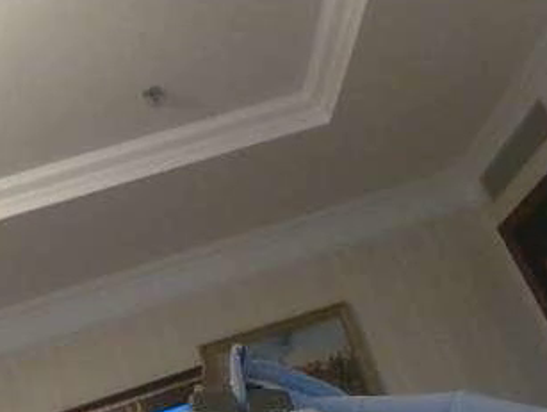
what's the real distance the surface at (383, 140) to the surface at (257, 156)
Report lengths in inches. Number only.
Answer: 27
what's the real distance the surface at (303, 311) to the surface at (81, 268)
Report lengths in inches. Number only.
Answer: 47
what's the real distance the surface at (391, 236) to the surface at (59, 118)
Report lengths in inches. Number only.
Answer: 82
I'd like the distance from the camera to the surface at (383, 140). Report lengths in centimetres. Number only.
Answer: 346
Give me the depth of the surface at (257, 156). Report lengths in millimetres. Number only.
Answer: 3119
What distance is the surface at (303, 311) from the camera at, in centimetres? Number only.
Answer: 373
